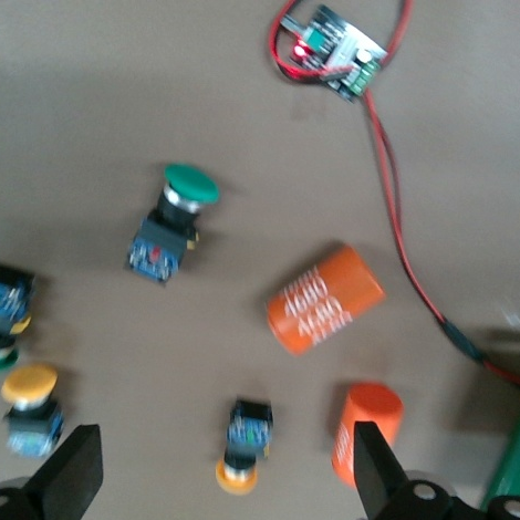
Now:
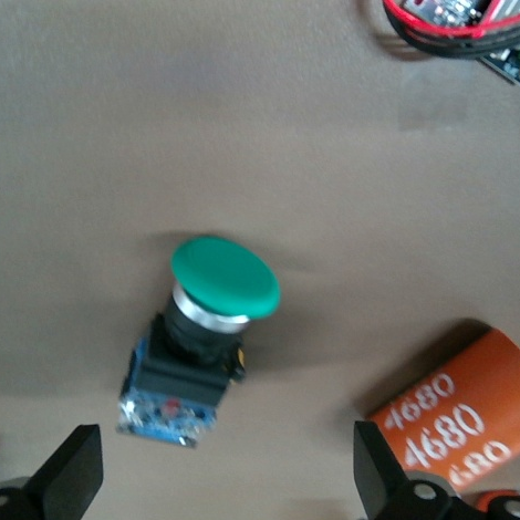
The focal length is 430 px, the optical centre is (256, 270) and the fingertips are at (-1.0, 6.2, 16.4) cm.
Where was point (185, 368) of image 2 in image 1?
[165, 228]
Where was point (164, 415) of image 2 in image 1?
[150, 260]
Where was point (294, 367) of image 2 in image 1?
[228, 259]
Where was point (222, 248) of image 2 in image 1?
[192, 169]
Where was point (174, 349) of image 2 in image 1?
[160, 218]
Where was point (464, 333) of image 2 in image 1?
[328, 246]
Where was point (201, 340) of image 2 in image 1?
[175, 213]
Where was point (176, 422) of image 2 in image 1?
[156, 265]
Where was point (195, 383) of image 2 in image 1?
[169, 240]
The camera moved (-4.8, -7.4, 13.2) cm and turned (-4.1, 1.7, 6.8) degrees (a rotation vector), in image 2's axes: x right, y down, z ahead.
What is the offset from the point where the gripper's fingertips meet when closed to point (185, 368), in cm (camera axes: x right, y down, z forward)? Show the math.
Match in image 1: (165, 228)
Lens distortion: small
With the camera's turn undone = (165, 228) rotated by (4.1, -1.7, -6.8) degrees = (144, 208)
Disparity in y = 208 − 368 = -160 px
Pixels from centre = 208 − 270 = -62 px
Depth = (focal length × move down − pixels from centre × move ahead) ÷ disparity = (430 × (-7.4) − (-62) × 13.2) ÷ (-160) = (-3182 − (-818.4)) ÷ (-160) = -2363.6 ÷ (-160) = 14.8 cm
Right of the camera = (x − centre x) × depth ÷ focal length = (185 − 256) × 14.8 ÷ 430 = -2.4 cm
Down from the camera = (y − centre y) × depth ÷ focal length = (368 − 270) × 14.8 ÷ 430 = 3.4 cm
From the fingertips = (right, down, depth) − fingertips = (-2.4, 3.4, 14.8) − (-1.0, 6.2, 16.4) = (-1.4, -2.8, -1.6) cm
Is that point where the fingertips would close? no
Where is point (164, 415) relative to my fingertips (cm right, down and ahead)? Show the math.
Match in image 1: (150, 260)
Lens distortion: small
With the camera's turn undone = (150, 260) rotated by (4.1, -1.7, -6.8) degrees = (134, 243)
Disparity in y = 243 − 415 = -172 px
Pixels from centre = 243 − 270 = -27 px
Depth = (focal length × move down − pixels from centre × move ahead) ÷ disparity = (430 × (-7.4) − (-27) × 13.2) ÷ (-172) = (-3182 − (-356.4)) ÷ (-172) = -2825.6 ÷ (-172) = 16.4 cm
Right of the camera = (x − centre x) × depth ÷ focal length = (164 − 256) × 16.4 ÷ 430 = -3.5 cm
Down from the camera = (y − centre y) × depth ÷ focal length = (415 − 270) × 16.4 ÷ 430 = 5.5 cm
From the fingertips = (right, down, depth) − fingertips = (-3.5, 5.5, 16.4) − (-1.0, 6.2, 16.4) = (-2.5, -0.7, 0.0) cm
Is that point where the fingertips would close? maybe
